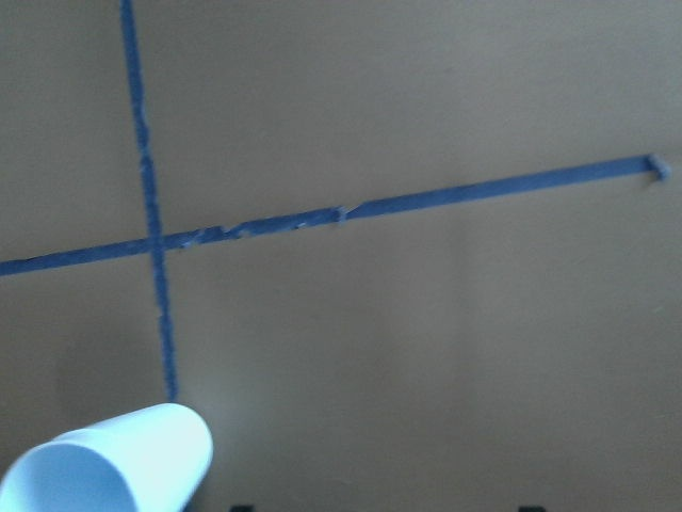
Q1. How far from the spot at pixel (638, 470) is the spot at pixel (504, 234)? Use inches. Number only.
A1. 6.2

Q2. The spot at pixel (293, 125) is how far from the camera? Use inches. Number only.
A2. 12.5

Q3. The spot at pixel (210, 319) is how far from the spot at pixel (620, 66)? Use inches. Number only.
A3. 11.7

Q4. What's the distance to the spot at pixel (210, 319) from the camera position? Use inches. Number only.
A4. 12.8

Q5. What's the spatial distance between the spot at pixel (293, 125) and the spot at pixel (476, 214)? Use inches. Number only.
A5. 5.1

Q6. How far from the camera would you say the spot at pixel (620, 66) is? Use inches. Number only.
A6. 11.4

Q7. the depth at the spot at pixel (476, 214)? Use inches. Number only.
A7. 11.9

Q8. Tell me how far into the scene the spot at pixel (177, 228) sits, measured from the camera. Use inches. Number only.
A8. 12.9

